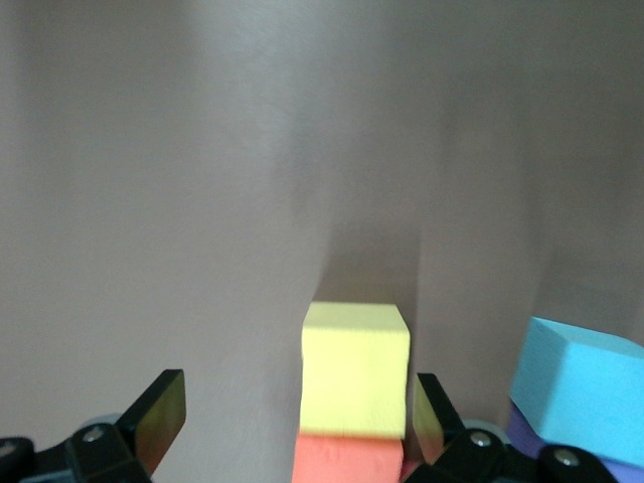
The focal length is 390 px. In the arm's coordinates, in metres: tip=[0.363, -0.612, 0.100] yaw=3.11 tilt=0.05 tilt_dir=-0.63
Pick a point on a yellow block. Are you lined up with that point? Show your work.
Yellow block: pixel (354, 342)
Where the gripper would land: (309, 356)
Error right in the image ≈ 0.024 m
Error up in the image ≈ 0.008 m
Image right, in the arm's axes = (cos(yaw), sin(yaw)) = (cos(3.11), sin(3.11)) = (-1.000, 0.032)
Image up, in the arm's axes = (-sin(yaw), cos(yaw)) = (-0.032, -1.000)
Move = error right * image right + error up * image up = 0.024 * (-1.000, 0.032) + 0.008 * (-0.032, -1.000) = (-0.024, -0.007) m
Goal = tip + move = (0.363, -0.612) + (-0.024, -0.007) = (0.339, -0.619) m
Length of the move = sqrt((-0.024)^2 + (-0.007)^2) = 0.025 m
Lined up (within 0.02 m)? 0.025 >= 0.02, so no
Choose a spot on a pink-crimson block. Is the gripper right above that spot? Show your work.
Pink-crimson block: pixel (325, 458)
Where the gripper would land: (309, 356)
Error right in the image ≈ 0.008 m
Error up in the image ≈ -0.057 m
Image right, in the arm's axes = (cos(yaw), sin(yaw)) = (cos(3.11), sin(3.11)) = (-1.000, 0.032)
Image up, in the arm's axes = (-sin(yaw), cos(yaw)) = (-0.032, -1.000)
Move = error right * image right + error up * image up = 0.008 * (-1.000, 0.032) + (-0.057) * (-0.032, -1.000) = (-0.006, 0.057) m
Goal = tip + move = (0.363, -0.612) + (-0.006, 0.057) = (0.357, -0.555) m
Length of the move = sqrt((-0.006)^2 + 0.057^2) = 0.057 m
Lined up (within 0.02 m)? 0.057 >= 0.02, so no
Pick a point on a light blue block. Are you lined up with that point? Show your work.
Light blue block: pixel (578, 386)
Where the gripper would land: (309, 356)
Error right in the image ≈ 0.146 m
Error up in the image ≈ -0.019 m
Image right, in the arm's axes = (cos(yaw), sin(yaw)) = (cos(3.11), sin(3.11)) = (-1.000, 0.032)
Image up, in the arm's axes = (-sin(yaw), cos(yaw)) = (-0.032, -1.000)
Move = error right * image right + error up * image up = 0.146 * (-1.000, 0.032) + (-0.019) * (-0.032, -1.000) = (-0.145, 0.024) m
Goal = tip + move = (0.363, -0.612) + (-0.145, 0.024) = (0.218, -0.588) m
Length of the move = sqrt((-0.145)^2 + 0.024^2) = 0.147 m
Lined up (within 0.02 m)? 0.147 >= 0.02, so no
